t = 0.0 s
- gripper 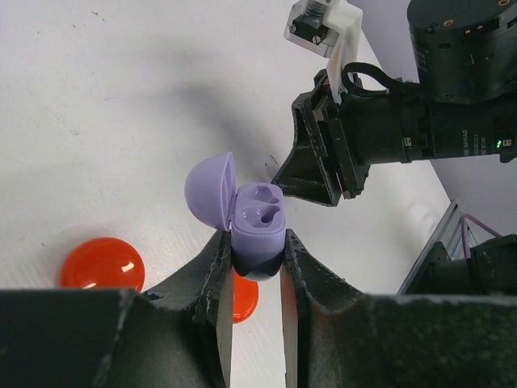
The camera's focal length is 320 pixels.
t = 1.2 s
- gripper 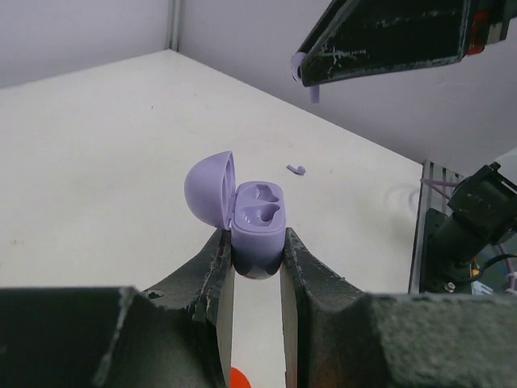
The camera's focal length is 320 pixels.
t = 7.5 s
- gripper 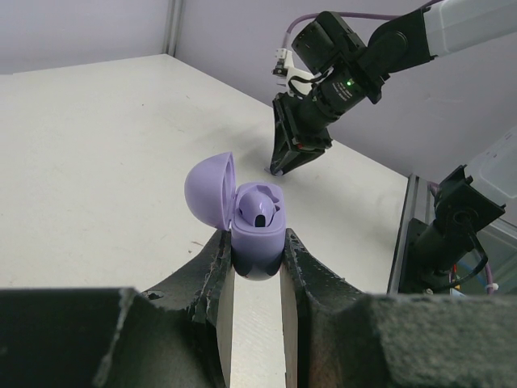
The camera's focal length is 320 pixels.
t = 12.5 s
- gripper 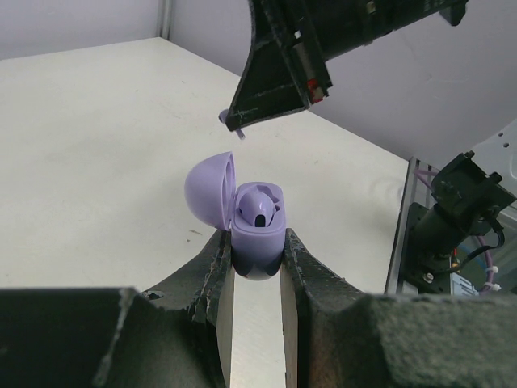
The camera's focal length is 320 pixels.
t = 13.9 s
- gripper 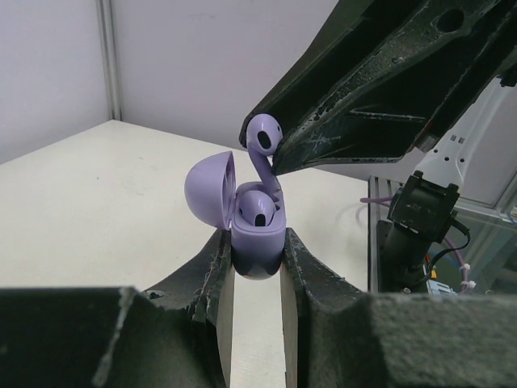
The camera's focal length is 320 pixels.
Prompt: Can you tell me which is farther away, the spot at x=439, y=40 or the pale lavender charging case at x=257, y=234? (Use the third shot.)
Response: the spot at x=439, y=40

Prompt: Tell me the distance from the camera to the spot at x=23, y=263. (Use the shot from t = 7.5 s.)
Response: approximately 0.296 m

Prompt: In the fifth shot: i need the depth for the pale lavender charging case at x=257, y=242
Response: approximately 0.111 m

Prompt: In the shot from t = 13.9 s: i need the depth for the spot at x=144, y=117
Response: approximately 0.891 m

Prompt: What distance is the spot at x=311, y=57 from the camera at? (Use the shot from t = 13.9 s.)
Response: approximately 0.122 m

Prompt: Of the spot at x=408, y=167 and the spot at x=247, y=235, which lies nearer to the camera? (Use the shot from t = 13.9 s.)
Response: the spot at x=247, y=235

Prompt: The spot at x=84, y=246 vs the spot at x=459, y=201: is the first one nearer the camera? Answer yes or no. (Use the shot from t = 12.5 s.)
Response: yes

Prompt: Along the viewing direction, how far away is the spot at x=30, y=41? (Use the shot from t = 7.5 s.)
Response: approximately 0.564 m

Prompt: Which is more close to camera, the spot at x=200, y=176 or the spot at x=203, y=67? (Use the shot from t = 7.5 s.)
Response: the spot at x=200, y=176

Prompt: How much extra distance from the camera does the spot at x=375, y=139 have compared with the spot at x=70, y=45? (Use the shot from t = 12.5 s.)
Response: approximately 0.114 m

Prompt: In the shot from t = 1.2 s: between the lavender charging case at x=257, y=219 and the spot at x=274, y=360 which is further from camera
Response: the spot at x=274, y=360

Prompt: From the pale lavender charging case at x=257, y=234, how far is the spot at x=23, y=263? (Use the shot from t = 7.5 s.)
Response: approximately 0.295 m

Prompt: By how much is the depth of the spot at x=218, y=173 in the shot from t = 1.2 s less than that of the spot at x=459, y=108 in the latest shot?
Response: 0.032 m

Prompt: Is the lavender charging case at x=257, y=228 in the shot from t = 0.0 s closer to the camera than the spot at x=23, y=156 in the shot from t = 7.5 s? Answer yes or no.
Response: yes

